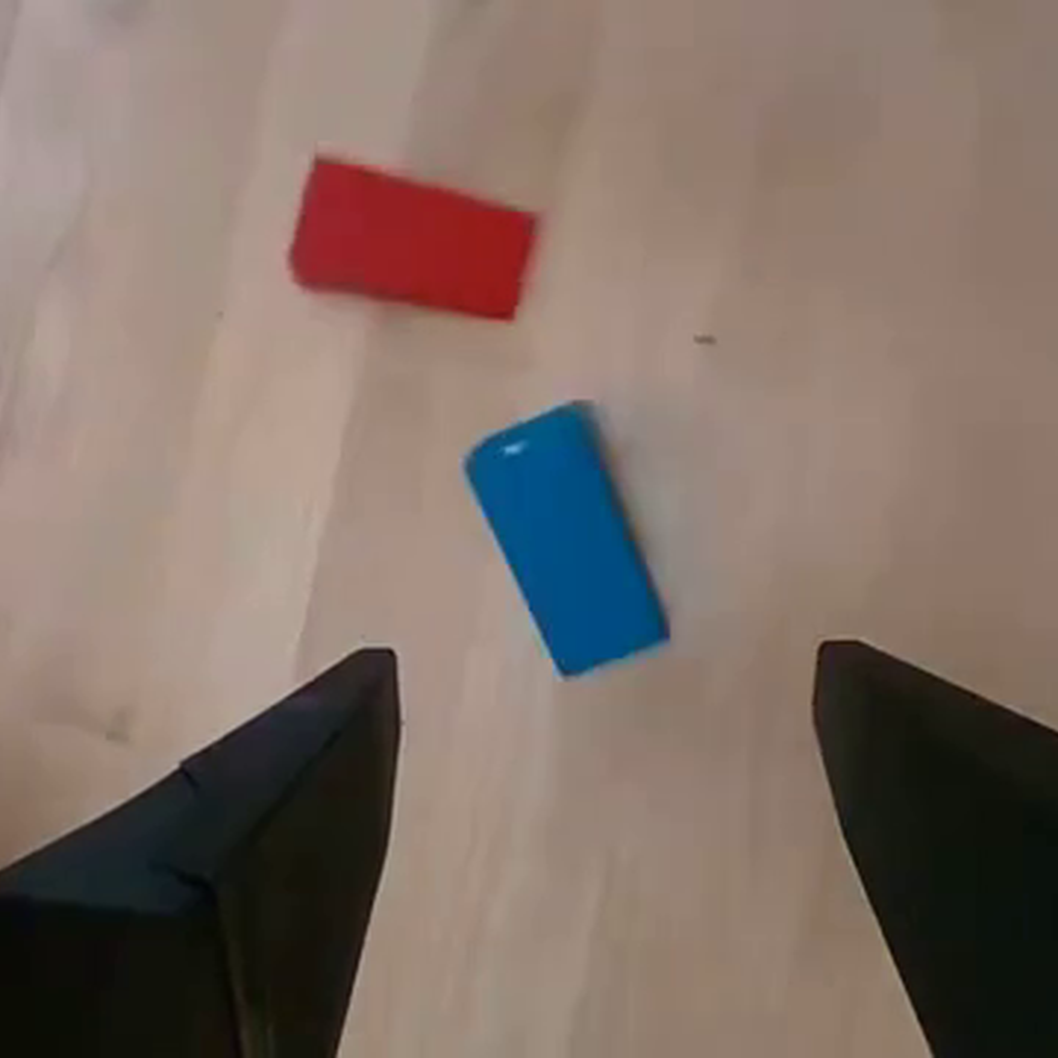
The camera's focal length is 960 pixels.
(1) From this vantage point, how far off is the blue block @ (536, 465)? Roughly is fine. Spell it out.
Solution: Twenty-three centimetres
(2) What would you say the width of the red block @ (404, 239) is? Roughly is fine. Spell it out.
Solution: Three centimetres
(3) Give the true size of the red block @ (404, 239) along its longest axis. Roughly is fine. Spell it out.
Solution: Six centimetres
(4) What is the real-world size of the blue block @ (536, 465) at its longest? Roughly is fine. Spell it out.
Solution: Six centimetres
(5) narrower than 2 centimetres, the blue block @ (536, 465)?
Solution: No
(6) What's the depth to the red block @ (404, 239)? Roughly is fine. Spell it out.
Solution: Twenty-four centimetres
